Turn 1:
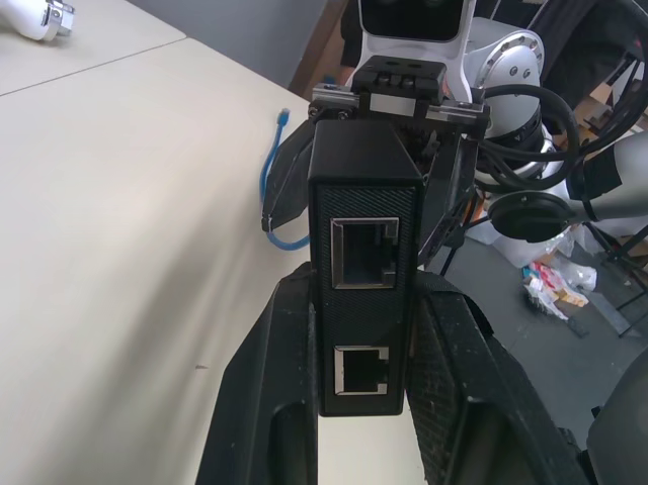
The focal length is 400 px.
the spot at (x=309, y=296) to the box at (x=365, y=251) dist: 0.014 meters.
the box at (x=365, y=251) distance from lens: 0.077 meters.
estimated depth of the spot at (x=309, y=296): 0.080 meters.
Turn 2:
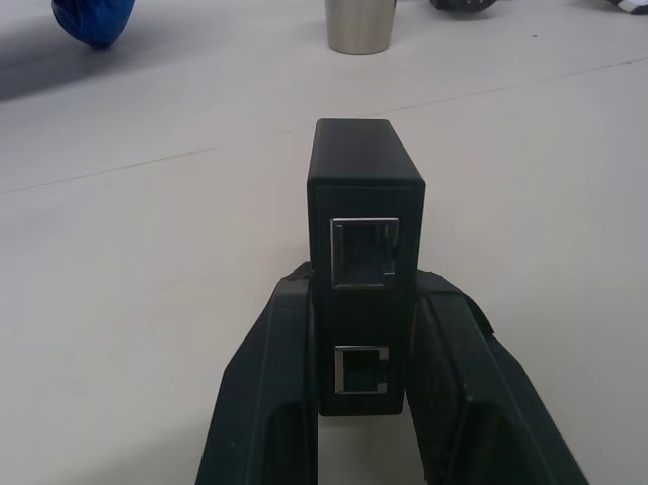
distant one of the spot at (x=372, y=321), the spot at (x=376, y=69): The spot at (x=376, y=69).
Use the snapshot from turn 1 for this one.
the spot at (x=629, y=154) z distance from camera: 0.276 meters.
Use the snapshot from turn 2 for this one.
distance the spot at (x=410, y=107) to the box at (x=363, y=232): 0.178 meters.
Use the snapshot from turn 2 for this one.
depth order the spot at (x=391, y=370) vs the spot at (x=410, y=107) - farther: The spot at (x=410, y=107).
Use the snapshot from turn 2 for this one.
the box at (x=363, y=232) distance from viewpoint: 0.072 meters.
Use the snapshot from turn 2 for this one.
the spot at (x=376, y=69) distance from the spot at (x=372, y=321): 0.239 meters.
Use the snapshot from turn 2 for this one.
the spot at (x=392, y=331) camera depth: 0.078 meters.
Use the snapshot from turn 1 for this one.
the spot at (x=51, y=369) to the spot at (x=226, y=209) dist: 0.161 meters.
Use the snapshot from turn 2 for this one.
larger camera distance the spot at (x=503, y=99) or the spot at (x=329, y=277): The spot at (x=503, y=99).
